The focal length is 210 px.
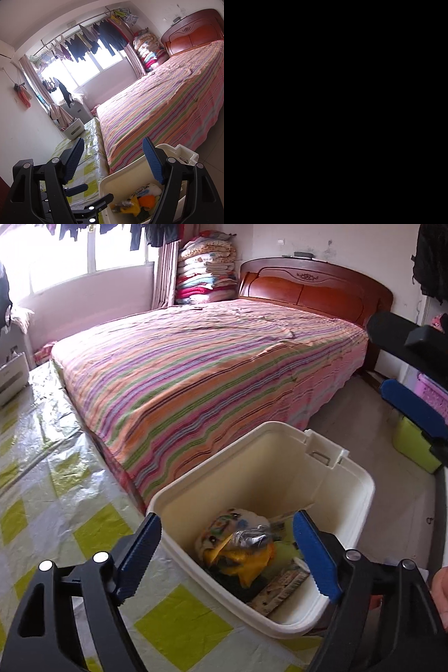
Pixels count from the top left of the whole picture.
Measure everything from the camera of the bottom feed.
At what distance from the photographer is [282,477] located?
0.995ft

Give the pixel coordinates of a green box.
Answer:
(412, 444)

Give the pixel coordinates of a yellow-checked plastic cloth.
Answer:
[20,485]

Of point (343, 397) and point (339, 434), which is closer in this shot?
point (339, 434)

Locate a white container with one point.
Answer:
(3, 383)

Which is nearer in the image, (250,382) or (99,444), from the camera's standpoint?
(99,444)

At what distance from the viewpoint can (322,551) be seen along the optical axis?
0.241ft

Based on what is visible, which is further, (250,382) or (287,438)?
(250,382)

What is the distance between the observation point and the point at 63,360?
0.62 m

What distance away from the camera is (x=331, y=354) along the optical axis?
762 mm

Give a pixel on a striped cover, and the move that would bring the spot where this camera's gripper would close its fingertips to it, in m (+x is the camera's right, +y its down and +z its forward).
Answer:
[213, 369], offset (-0.023, -0.198, 0.271)

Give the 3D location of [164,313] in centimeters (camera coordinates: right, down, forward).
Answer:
(-37.1, -83.5, 108.5)

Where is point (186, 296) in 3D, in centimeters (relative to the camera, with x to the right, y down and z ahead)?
(-46.8, -189.6, 210.5)

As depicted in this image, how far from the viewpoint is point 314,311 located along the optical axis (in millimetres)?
1536

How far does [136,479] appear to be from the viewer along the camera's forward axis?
28.2 cm

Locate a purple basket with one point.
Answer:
(440, 403)

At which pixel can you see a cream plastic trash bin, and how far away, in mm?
(337, 485), 247 mm

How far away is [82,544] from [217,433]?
321mm

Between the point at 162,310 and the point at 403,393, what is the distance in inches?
64.58

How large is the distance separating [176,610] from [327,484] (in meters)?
0.23

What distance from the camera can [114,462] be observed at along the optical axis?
0.930 ft

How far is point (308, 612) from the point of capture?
0.361 feet

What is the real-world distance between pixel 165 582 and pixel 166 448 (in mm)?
221
